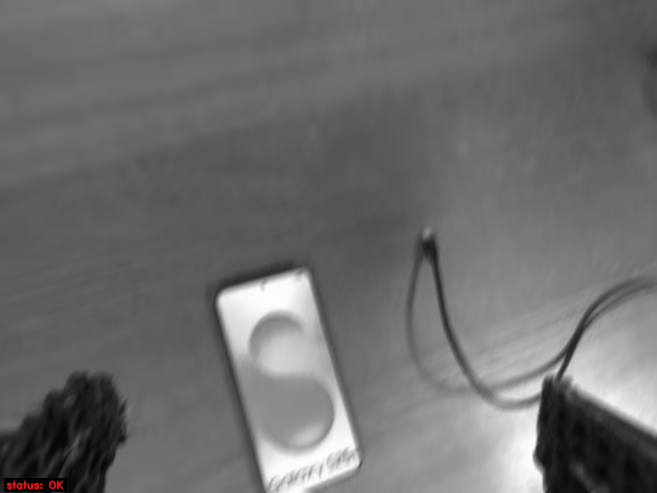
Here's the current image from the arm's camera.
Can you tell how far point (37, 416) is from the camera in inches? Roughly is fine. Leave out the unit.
3
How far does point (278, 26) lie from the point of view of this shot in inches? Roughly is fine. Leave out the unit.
15
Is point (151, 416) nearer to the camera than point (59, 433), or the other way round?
point (59, 433)
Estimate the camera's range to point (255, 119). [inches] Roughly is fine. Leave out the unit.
14
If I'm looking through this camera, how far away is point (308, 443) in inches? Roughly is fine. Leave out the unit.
13
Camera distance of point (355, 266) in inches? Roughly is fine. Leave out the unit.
14
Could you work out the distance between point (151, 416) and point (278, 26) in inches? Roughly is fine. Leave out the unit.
13
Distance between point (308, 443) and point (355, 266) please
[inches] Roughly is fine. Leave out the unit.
5
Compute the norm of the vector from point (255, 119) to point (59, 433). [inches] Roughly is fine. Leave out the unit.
13
